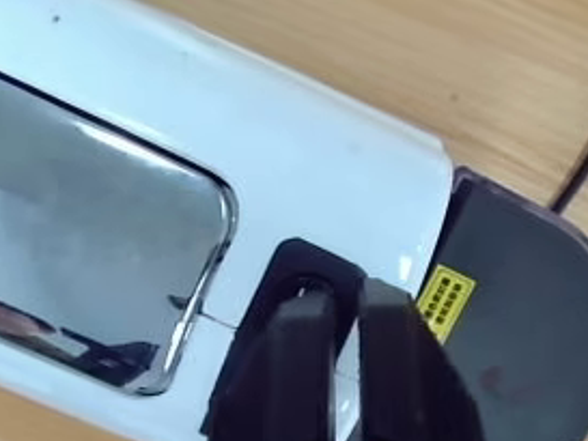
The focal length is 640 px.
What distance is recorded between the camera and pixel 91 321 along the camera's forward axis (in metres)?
0.13

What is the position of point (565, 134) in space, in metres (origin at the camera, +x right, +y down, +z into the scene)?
(0.140, -0.045, 0.332)

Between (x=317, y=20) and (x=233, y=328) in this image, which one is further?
(x=317, y=20)

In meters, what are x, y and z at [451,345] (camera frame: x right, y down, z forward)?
(0.045, 0.035, 0.178)

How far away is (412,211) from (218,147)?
0.04 meters

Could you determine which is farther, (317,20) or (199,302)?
(317,20)

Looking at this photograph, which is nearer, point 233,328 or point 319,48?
point 233,328

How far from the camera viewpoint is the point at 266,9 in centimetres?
34.2

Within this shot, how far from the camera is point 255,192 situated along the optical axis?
0.13m

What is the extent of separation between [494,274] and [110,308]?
10.3cm

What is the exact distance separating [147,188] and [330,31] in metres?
0.23

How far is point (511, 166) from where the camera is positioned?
0.34 meters

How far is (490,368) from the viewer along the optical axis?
177 millimetres

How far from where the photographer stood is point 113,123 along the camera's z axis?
0.438 ft

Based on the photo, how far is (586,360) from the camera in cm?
17.5

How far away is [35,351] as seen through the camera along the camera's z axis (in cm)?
13.6

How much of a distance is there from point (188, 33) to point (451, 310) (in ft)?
0.32

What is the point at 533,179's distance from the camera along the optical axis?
0.34m

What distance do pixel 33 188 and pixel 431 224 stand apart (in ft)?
0.26

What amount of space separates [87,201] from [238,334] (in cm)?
3.9

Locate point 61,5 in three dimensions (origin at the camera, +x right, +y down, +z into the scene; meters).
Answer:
(-0.048, -0.044, 0.148)
